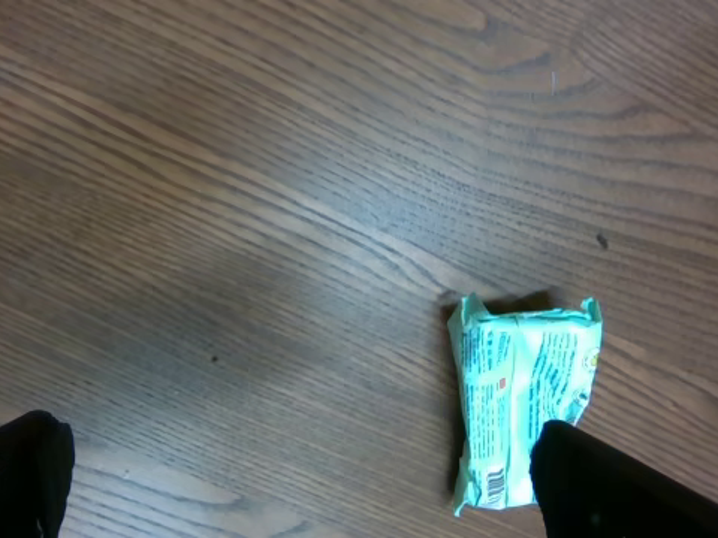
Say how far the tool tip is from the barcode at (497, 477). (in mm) That's about 201mm.
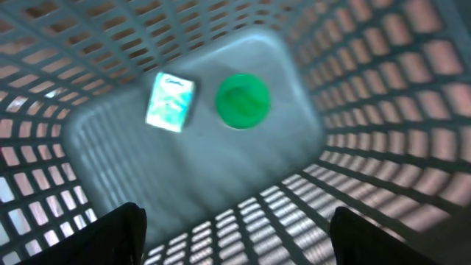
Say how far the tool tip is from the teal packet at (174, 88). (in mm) That's about 271mm.
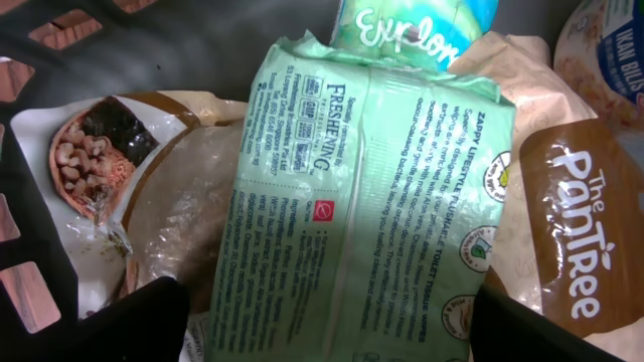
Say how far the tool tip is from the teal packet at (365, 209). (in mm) That's about 34mm.
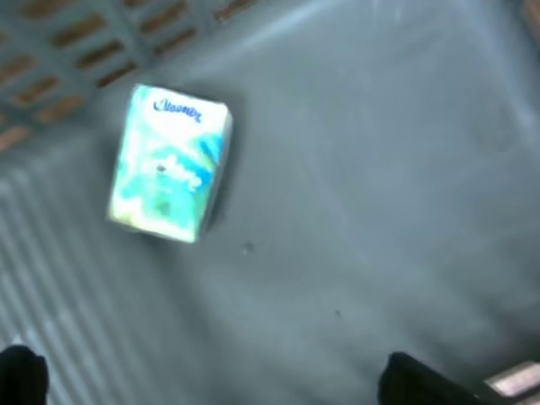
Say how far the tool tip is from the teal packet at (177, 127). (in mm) That's about 149mm.
